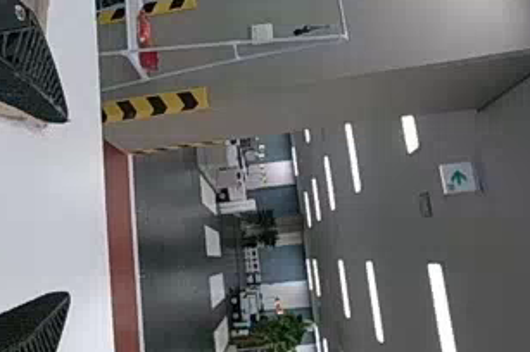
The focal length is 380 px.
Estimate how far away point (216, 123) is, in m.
2.529
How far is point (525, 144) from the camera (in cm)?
228.0
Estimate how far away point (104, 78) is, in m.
2.270
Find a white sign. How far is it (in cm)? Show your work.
Pixel: (458, 173)
Endpoints: (443, 179), (475, 176)
Size in pixels = sqrt((475 - 443)^2 + (179 - 176)^2) = 32 px
Actual size ≈ 23.1 cm
Depth = focal length * actual size / size in pixels = 380 * 23.1 / 32 = 274.3 cm
